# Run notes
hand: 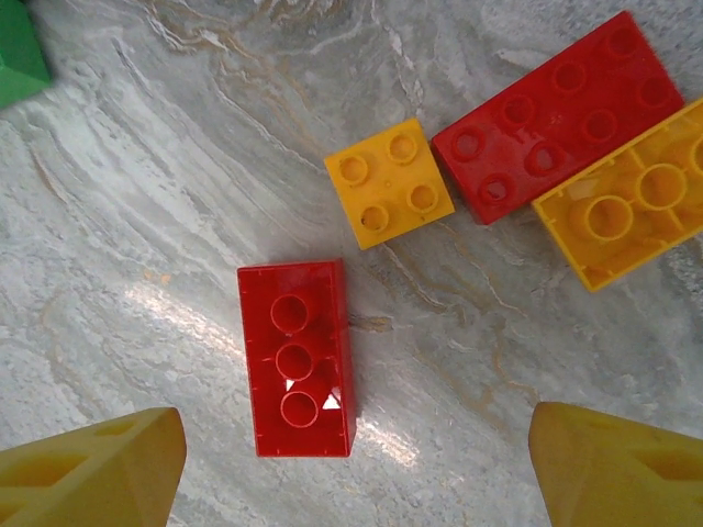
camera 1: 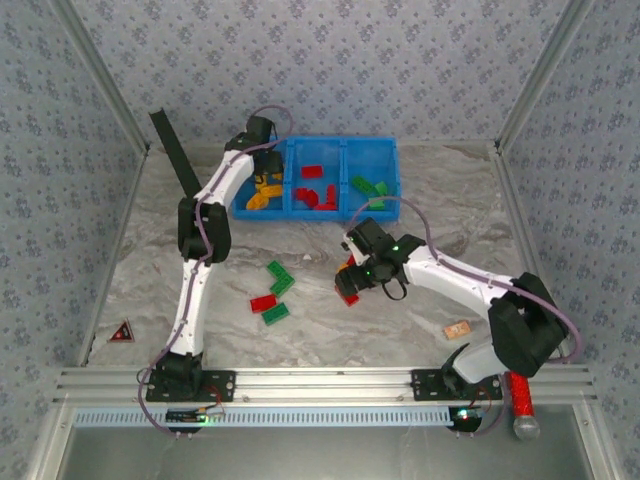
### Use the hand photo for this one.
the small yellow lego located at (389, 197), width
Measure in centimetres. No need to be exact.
3

